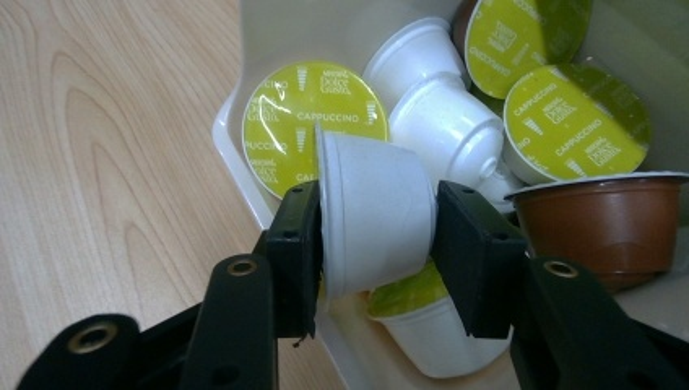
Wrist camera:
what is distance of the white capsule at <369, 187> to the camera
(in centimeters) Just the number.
8.8
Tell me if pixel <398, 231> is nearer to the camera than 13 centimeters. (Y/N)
Y
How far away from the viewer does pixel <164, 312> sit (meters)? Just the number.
0.151
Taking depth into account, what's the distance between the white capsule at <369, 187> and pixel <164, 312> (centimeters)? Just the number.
11.7
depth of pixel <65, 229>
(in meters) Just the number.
0.159
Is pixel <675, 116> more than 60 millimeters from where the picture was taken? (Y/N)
Y
